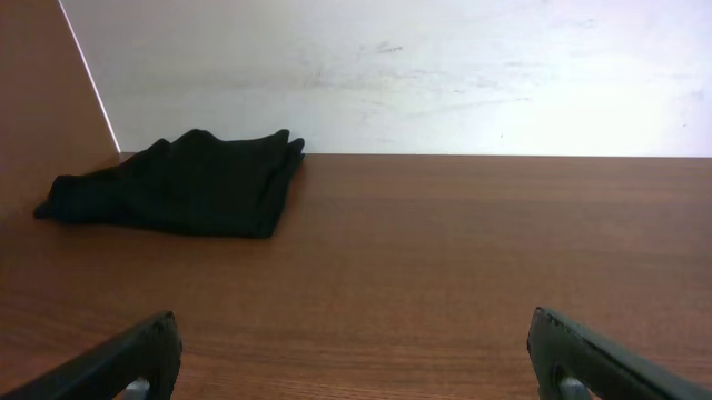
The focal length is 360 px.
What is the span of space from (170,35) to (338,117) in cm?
30.2

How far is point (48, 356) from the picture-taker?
0.297m

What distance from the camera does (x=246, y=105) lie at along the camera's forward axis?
623 millimetres

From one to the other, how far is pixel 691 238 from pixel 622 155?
0.757 feet

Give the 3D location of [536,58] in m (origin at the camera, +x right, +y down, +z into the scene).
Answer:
(0.264, -0.210, 0.527)

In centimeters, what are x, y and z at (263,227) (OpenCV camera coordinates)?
(-11.2, 3.1, 42.8)

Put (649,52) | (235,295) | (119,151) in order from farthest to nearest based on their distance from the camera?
(119,151)
(649,52)
(235,295)

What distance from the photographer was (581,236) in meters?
0.405

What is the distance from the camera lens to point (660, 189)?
48.7cm

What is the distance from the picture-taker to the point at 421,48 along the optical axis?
54.2cm

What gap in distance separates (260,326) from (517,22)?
51.6 centimetres

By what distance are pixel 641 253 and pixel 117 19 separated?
2.627 feet

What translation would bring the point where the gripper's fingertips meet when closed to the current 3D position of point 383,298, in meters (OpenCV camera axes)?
(0.025, 0.057, 0.243)

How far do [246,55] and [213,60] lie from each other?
0.198ft

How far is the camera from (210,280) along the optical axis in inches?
14.49

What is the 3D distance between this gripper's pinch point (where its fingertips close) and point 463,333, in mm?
235

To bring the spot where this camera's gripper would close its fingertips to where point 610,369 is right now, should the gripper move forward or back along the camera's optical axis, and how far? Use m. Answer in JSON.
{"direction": "back", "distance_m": 0.028}

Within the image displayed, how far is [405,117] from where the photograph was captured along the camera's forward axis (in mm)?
597

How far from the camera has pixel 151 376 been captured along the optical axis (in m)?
0.086

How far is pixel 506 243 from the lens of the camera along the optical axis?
40.0 centimetres

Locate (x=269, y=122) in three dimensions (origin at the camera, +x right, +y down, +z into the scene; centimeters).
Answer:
(-15.4, -13.7, 63.4)

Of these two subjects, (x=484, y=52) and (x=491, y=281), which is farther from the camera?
(x=484, y=52)

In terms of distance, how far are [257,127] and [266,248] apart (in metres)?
0.303

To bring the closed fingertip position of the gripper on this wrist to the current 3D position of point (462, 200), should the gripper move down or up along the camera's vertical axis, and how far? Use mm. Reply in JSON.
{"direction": "up", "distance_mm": 34}

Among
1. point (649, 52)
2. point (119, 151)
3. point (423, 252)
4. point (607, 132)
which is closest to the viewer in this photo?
point (423, 252)

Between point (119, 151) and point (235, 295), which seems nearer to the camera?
point (235, 295)
